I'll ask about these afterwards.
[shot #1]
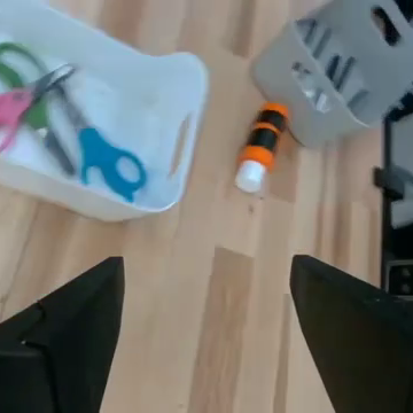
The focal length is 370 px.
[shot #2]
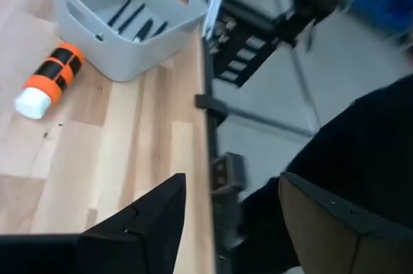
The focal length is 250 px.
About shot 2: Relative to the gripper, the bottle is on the left.
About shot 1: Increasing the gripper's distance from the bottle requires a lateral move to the left.
